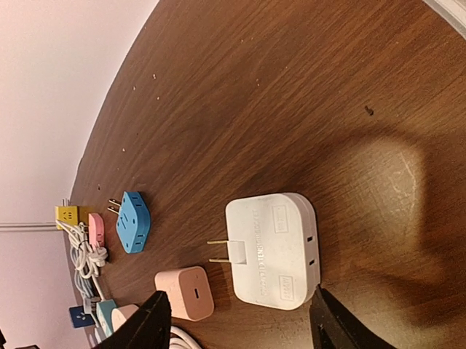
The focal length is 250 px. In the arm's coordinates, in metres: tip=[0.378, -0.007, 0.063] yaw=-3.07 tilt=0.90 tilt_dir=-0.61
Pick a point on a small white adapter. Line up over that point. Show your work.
Small white adapter: at (272, 243)
Going straight down, the gripper lands at: (290, 281)
Error right in the image ~ -0.011 m
Error up in the image ~ 0.020 m
Image right, in the arm's axes = (cos(yaw), sin(yaw)) = (cos(-3.07), sin(-3.07)) = (-0.997, -0.072)
Image up, in the arm's axes = (-sin(yaw), cos(yaw)) = (0.072, -0.997)
Move = error right * image right + error up * image up = -0.011 * (-0.997, -0.072) + 0.020 * (0.072, -0.997) = (0.012, -0.019) m
Target = tip + move = (0.378, -0.007) + (0.012, -0.019) = (0.390, -0.026) m
Length of the move = sqrt(0.012**2 + (-0.019)**2) = 0.022 m
Already lined up (within 0.02 m)? 0.022 >= 0.02, so no
